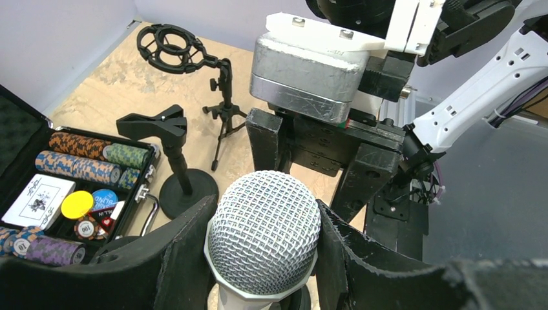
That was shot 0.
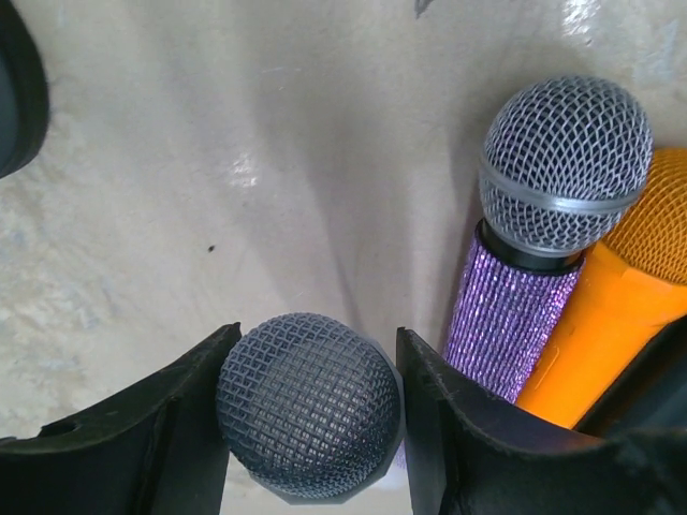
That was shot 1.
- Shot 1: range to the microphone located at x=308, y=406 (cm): 10.5
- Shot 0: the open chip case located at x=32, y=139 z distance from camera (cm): 51.2
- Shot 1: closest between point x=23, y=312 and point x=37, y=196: point x=37, y=196
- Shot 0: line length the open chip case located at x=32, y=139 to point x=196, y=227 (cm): 59.1
